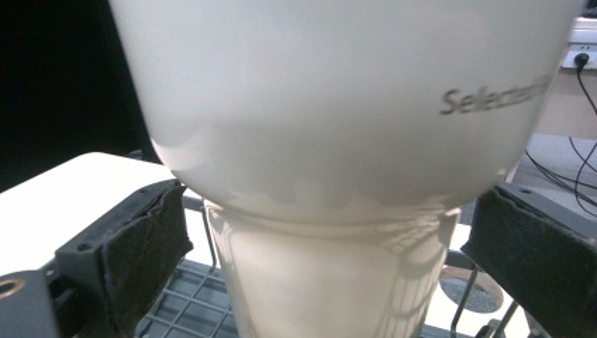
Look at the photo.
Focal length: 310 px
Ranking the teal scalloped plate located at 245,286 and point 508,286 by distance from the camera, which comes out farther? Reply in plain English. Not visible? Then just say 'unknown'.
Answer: unknown
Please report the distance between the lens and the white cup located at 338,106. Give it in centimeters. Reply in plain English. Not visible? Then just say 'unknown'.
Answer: It's about 4.4 cm away.
